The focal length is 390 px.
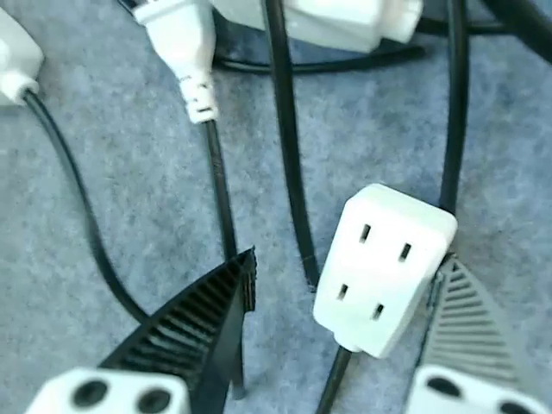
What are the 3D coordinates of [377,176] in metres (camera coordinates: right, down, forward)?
(0.035, -0.011, 0.135)

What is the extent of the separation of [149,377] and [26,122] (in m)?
0.17

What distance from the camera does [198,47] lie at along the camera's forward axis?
120 mm

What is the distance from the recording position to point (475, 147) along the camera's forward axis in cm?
12.1

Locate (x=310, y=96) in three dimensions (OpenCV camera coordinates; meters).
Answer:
(0.012, -0.040, 0.137)

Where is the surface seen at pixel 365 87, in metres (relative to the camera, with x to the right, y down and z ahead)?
(0.030, -0.040, 0.129)

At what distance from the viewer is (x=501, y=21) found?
4.26 inches

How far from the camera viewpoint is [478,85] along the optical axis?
116 mm

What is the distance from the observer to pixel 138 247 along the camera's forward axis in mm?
183

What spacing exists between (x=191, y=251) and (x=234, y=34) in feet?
0.30

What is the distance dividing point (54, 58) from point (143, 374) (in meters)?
0.16

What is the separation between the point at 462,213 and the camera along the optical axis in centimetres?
12.7

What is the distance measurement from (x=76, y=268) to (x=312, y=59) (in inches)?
6.15

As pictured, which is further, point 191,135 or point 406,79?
point 191,135

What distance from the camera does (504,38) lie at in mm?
111

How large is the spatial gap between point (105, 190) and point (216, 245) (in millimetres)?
60

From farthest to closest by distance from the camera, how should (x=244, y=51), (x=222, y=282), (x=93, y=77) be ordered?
(x=93, y=77) → (x=244, y=51) → (x=222, y=282)

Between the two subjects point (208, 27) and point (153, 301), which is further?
point (153, 301)

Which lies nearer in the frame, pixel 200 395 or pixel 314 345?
pixel 200 395

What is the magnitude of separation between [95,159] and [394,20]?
0.14 meters

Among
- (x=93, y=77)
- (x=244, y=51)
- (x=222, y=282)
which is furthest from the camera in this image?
(x=93, y=77)

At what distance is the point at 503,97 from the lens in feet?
0.38

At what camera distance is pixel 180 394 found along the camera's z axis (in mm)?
73
